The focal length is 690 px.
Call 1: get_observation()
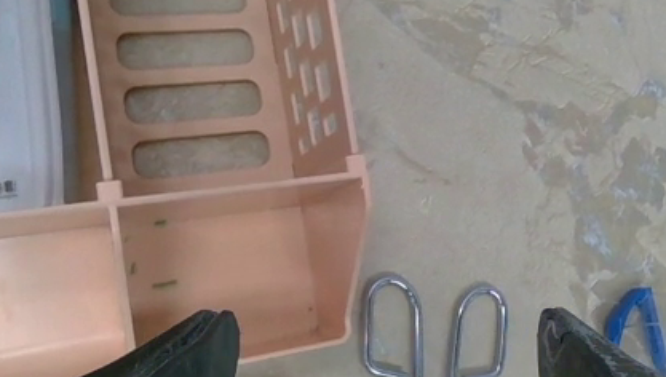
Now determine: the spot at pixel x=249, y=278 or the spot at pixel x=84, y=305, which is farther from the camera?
The spot at pixel x=249, y=278.

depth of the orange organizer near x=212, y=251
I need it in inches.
~12.1 in.

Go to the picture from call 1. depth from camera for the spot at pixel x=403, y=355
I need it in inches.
~12.9 in.

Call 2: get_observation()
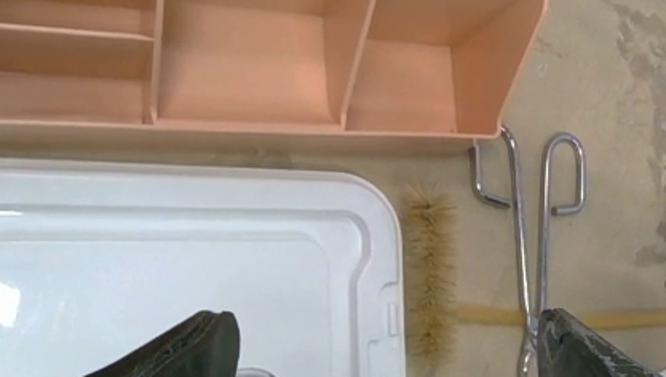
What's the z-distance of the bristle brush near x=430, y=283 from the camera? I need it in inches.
~13.9 in.

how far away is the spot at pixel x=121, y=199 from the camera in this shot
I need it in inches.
~11.9 in.

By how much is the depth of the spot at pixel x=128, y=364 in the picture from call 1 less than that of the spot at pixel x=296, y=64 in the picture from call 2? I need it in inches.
8.4 in.

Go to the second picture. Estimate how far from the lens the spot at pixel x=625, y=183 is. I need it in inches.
~16.1 in.

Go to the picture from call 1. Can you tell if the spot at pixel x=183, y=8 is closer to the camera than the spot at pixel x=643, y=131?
Yes.

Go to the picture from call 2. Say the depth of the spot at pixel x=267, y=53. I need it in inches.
~12.6 in.

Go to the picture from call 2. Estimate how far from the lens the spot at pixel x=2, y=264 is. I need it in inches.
~11.3 in.

